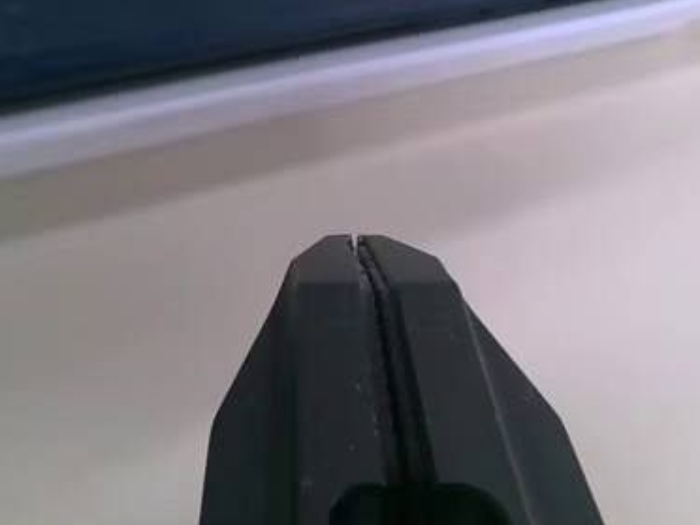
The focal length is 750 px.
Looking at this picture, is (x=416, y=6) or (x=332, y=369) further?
(x=416, y=6)

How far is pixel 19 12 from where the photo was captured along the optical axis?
9.6 centimetres

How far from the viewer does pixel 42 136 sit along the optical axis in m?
0.105

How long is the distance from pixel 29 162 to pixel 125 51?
0.079 feet

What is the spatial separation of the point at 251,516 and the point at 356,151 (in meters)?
0.087

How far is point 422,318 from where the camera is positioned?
0.238ft

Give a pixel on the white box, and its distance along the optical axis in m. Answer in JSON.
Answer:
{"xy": [262, 96], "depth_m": 0.120}

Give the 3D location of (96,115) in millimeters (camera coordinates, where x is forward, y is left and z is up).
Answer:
(107, 38, 22)

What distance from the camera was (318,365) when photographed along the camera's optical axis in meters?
0.068

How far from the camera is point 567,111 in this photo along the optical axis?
16.2 centimetres

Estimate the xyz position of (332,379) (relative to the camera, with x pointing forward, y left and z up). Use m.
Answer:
(0.067, 0.002, -0.010)

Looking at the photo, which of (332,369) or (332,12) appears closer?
(332,369)

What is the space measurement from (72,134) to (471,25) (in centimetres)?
7.5

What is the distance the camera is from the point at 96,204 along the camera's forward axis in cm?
11.7

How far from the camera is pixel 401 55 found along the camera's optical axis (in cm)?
13.0

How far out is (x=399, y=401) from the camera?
0.218 feet

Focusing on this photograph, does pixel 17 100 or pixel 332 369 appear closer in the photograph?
pixel 332 369
